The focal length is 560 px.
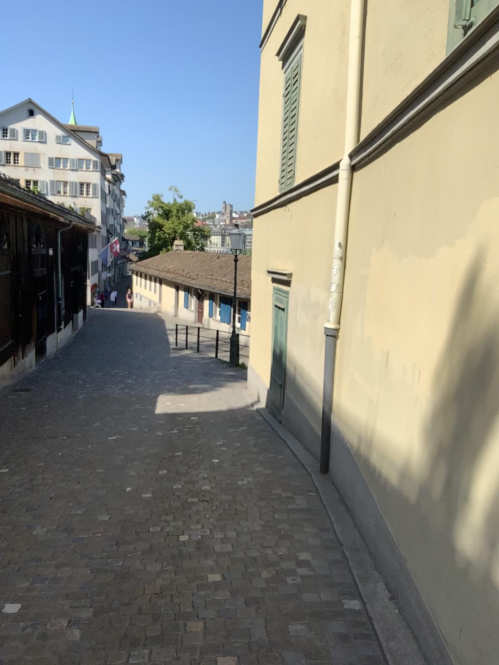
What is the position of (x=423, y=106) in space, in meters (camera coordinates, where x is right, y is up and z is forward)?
(0.85, 1.10, 2.74)

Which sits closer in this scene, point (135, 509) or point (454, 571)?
point (454, 571)

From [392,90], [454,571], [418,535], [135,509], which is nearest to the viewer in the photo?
[454,571]

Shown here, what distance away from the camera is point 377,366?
3.47 meters

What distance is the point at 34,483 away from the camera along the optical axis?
496cm

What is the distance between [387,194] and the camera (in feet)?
11.1

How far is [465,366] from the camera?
2037 mm

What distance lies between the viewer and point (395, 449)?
2.96 meters

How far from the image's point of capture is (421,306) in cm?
264

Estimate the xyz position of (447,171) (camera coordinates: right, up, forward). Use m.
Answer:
(0.84, 0.68, 2.38)

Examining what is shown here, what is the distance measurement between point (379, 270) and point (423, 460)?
1.42m

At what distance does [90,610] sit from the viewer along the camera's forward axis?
280 centimetres

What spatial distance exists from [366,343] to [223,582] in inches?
68.9

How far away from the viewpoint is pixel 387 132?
3.38m

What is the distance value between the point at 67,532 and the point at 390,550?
220cm

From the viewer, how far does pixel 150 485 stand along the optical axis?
4906 millimetres

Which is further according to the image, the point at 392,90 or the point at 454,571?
the point at 392,90

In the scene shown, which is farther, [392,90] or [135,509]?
[135,509]

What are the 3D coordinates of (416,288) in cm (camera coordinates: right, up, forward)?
(81, 21, 274)

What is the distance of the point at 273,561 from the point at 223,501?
1.19m

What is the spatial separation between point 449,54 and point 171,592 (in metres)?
2.91

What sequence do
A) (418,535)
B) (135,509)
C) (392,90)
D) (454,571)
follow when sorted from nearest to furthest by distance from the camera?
(454,571) < (418,535) < (392,90) < (135,509)

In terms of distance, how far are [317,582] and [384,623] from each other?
54 cm
